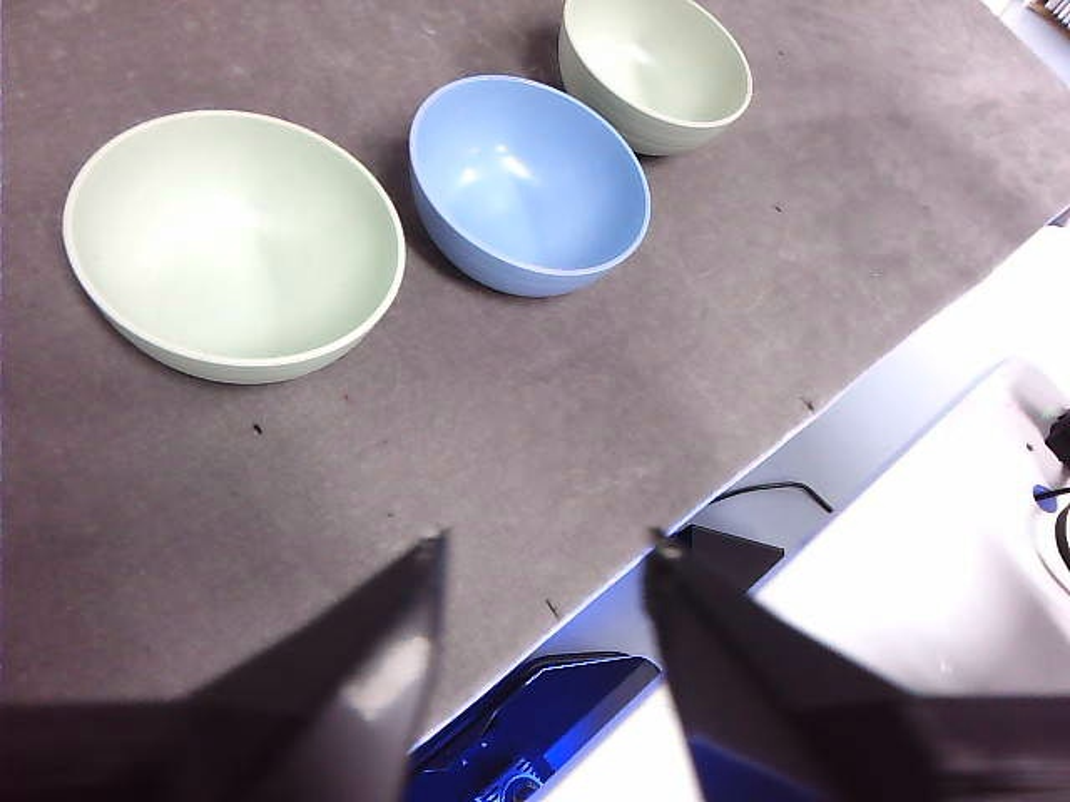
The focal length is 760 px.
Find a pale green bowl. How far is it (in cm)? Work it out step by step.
Position in the image: (231, 241)
Edge pixels: (125, 132), (344, 351)
Span in pixels = sqrt((344 - 125)^2 + (351 - 132)^2) = 310 px
True span: about 13.9 cm
Depth = focal length * true span / span in pixels = 760 * 13.9 / 310 = 34.1 cm
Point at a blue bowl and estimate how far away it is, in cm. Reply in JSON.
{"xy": [532, 196], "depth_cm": 46.9}
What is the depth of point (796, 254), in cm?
54.1
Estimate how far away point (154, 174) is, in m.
0.346
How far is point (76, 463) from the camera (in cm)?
31.6
